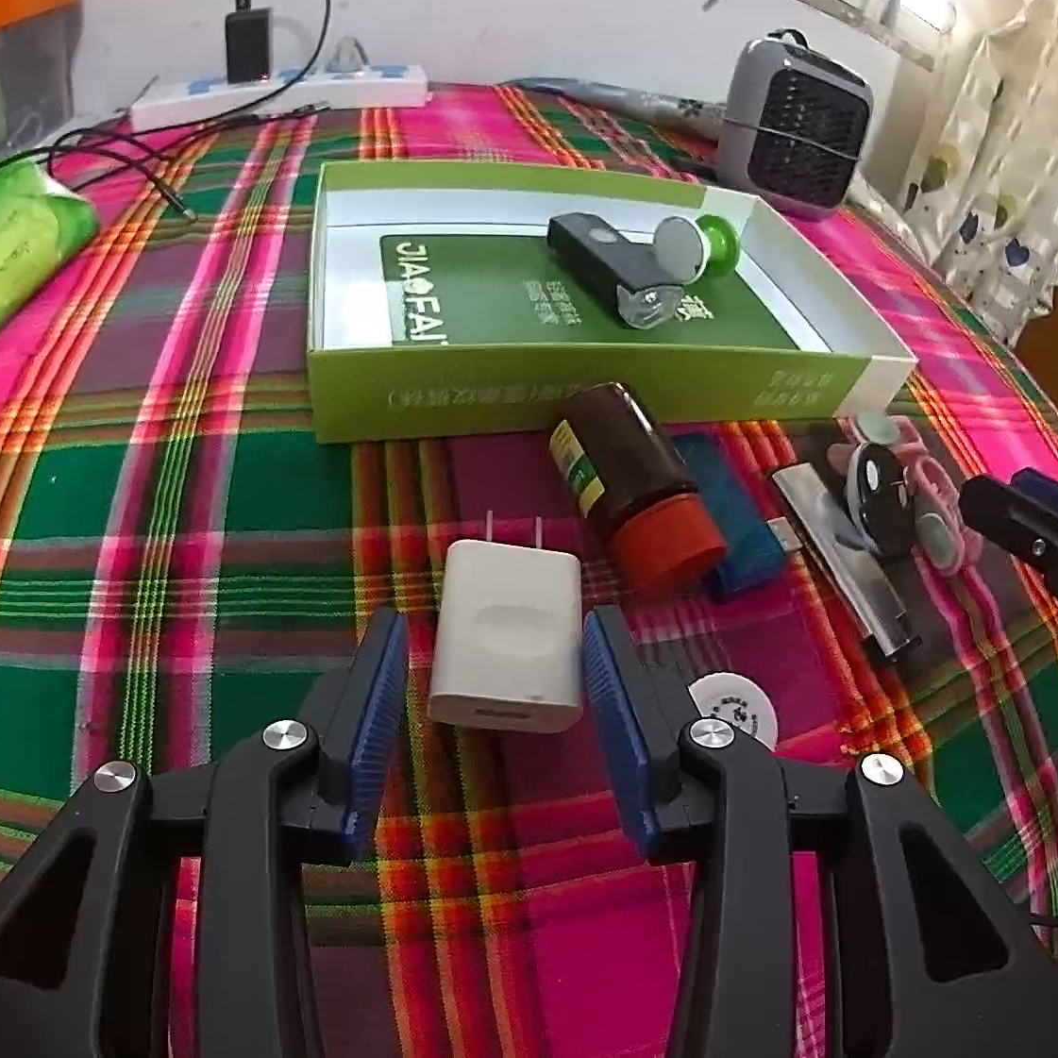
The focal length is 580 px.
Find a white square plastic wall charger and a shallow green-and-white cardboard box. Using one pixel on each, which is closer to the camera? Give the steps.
White square plastic wall charger: pixel (508, 648), depth ~ 11.8 cm
Shallow green-and-white cardboard box: pixel (478, 394), depth ~ 16.6 cm
Comparison: 11.8 < 16.6
Closer: white square plastic wall charger
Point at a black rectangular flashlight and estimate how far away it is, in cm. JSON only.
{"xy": [612, 261], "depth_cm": 21.9}
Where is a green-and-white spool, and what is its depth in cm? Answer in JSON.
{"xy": [696, 247], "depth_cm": 23.7}
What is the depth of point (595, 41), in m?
0.48
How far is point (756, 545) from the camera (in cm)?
15.1
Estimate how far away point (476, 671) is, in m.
0.11
